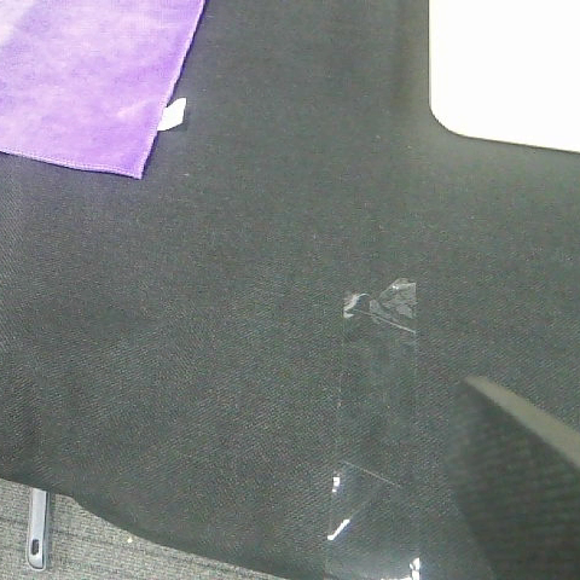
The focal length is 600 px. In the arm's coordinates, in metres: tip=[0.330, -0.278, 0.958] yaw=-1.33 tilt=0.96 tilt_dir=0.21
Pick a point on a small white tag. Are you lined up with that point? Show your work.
Small white tag: pixel (172, 120)
Spot straight below the gripper: (187, 576)
Gap right in the image ~ -0.017 m
Gap up in the image ~ 0.312 m
Image right, in the arm's axes = (cos(yaw), sin(yaw)) = (cos(-1.33), sin(-1.33)) = (0.238, -0.971)
Image up, in the arm's axes = (-sin(yaw), cos(yaw)) = (0.971, 0.238)
Move = gap right * image right + gap up * image up = -0.017 * (0.238, -0.971) + 0.312 * (0.971, 0.238) = (0.299, 0.091) m
Target = tip + move = (0.330, -0.278) + (0.299, 0.091) = (0.629, -0.187) m
Distance to move = sqrt(0.299**2 + 0.091**2) = 0.313 m
Lined up (within 0.02 m)? 0.313 >= 0.02, so no
